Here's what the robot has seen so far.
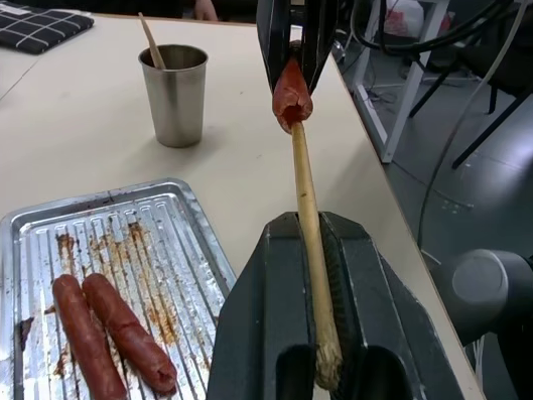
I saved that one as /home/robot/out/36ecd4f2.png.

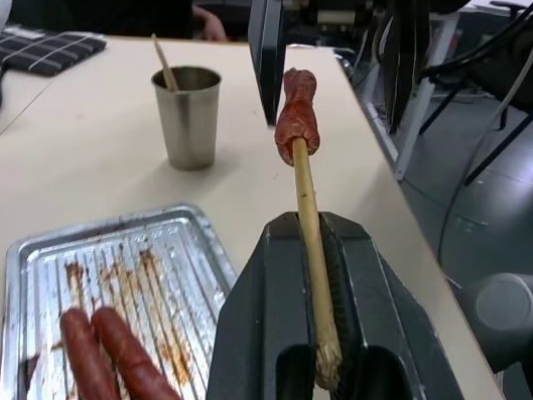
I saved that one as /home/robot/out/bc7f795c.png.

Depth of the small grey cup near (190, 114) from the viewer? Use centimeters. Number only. 35.7
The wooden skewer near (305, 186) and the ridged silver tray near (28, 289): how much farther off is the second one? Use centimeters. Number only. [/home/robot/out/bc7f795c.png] 16.1
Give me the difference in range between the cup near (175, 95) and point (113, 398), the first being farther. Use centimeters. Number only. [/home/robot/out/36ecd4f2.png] 16.8
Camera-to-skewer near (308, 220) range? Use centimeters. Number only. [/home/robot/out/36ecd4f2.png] 8.9
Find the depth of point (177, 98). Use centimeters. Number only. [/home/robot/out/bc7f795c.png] 34.5
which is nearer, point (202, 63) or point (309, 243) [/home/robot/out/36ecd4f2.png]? point (309, 243)
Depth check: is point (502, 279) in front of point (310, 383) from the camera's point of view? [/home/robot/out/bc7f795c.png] No
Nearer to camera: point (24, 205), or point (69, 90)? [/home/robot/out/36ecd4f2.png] point (24, 205)
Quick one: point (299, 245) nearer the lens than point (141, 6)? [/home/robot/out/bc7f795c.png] Yes
